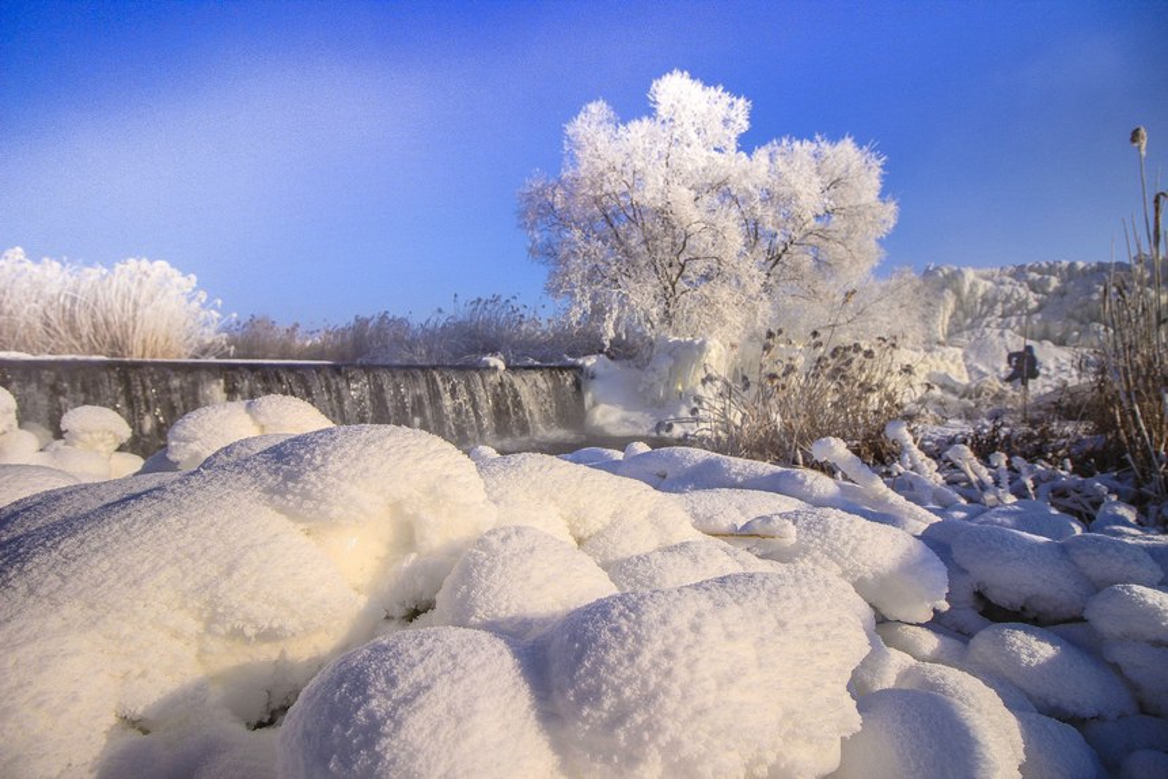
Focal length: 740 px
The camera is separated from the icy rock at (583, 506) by 2.36 metres.
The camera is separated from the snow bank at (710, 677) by 1.69 metres.
